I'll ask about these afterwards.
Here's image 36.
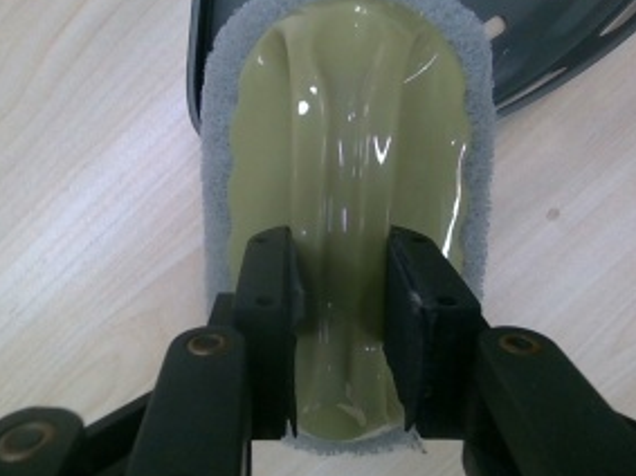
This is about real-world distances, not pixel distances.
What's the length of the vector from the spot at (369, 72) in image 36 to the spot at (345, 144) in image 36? Approximately 1.5 cm.
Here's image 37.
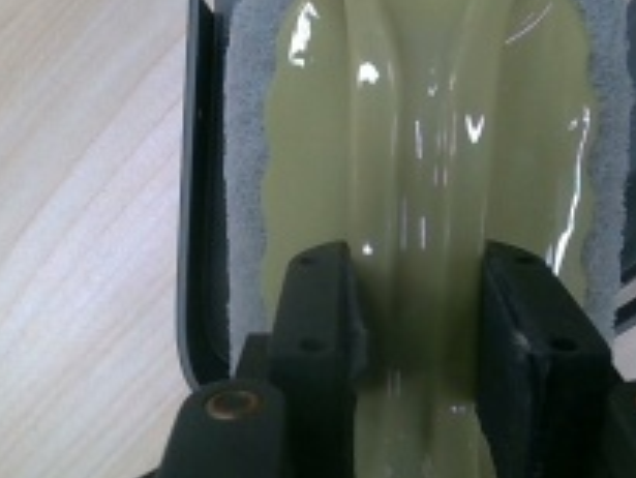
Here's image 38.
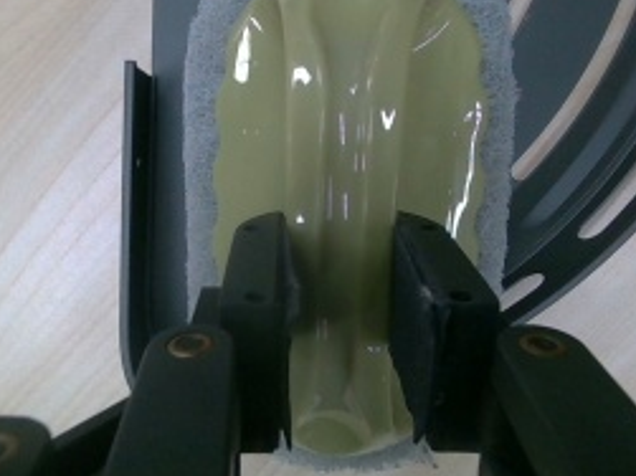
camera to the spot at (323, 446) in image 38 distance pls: It's 11.0 cm away.
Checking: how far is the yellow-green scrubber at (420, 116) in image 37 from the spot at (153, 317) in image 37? Roughly 16.1 cm.
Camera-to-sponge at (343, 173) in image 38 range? Estimated at 9.6 cm.
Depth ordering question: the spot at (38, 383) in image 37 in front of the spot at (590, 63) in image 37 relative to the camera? no
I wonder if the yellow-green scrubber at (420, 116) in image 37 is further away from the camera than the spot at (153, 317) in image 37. no
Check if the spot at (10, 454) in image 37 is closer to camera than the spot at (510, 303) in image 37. no
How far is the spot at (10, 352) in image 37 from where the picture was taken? It's about 23.4 cm away.
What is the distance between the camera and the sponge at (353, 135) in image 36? About 9.6 cm from the camera.
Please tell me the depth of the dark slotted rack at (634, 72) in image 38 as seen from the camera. The depth is 21.9 cm.
